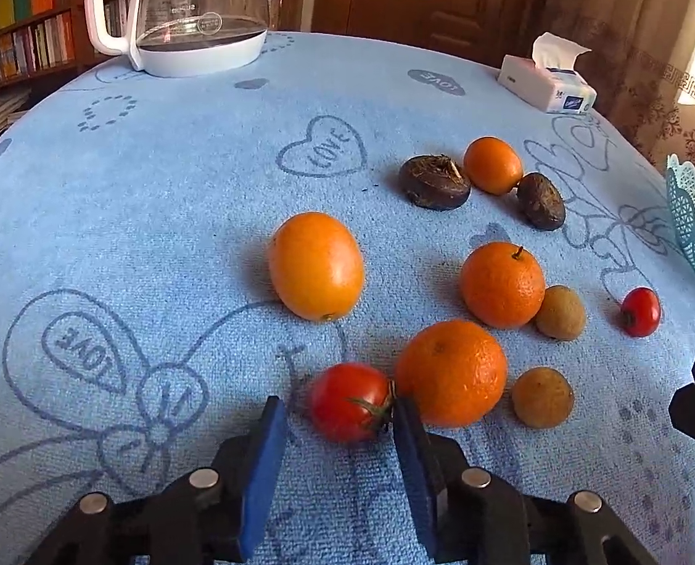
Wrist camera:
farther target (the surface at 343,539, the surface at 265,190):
the surface at 265,190
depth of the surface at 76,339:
12.4 cm
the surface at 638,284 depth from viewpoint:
20.8 cm
